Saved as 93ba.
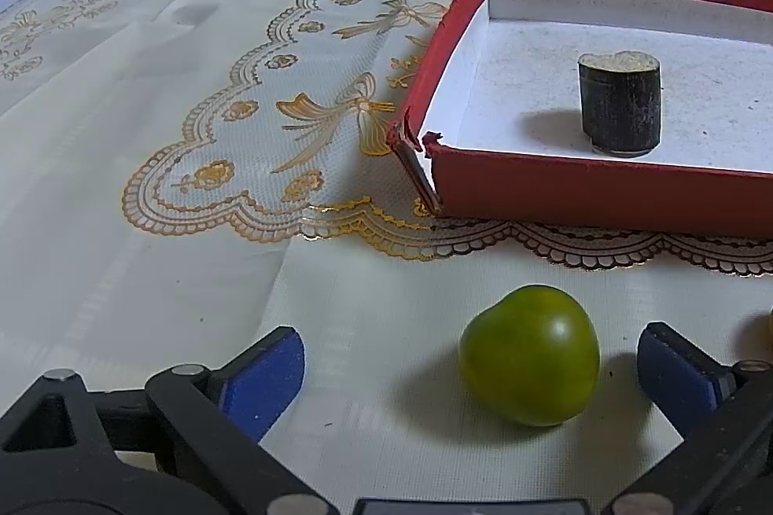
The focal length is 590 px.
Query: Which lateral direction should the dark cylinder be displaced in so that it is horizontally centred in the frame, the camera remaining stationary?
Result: left
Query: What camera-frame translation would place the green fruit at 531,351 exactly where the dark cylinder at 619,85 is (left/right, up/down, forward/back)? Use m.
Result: right: 0.043 m; up: 0.077 m; forward: 0.091 m
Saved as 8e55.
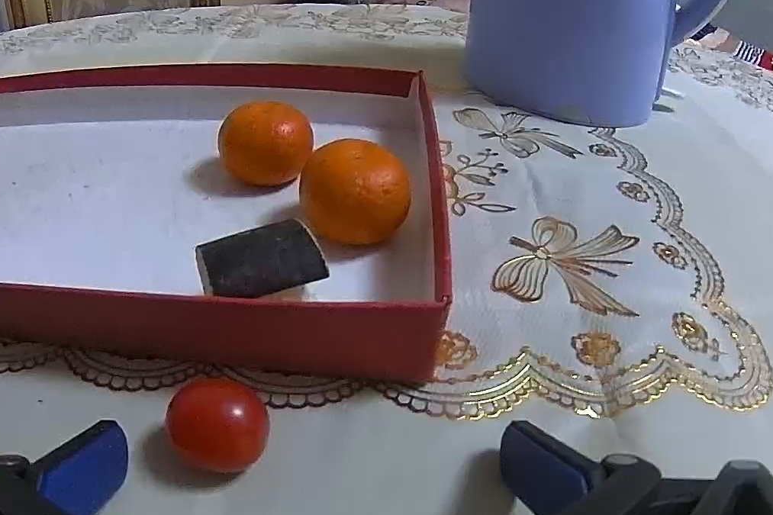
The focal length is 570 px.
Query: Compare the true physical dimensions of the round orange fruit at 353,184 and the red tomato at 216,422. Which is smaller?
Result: the red tomato
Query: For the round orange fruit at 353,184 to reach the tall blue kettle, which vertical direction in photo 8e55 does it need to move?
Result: up
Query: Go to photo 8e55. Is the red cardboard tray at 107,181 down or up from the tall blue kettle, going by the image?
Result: down
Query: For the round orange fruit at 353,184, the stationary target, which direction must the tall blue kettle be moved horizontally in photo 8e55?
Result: left
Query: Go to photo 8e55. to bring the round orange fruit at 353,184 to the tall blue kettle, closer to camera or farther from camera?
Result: farther
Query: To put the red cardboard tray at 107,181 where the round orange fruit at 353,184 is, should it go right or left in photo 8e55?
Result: right
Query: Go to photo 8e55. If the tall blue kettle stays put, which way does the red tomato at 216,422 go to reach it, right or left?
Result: right
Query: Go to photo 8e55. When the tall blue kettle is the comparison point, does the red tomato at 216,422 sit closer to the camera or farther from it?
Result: closer
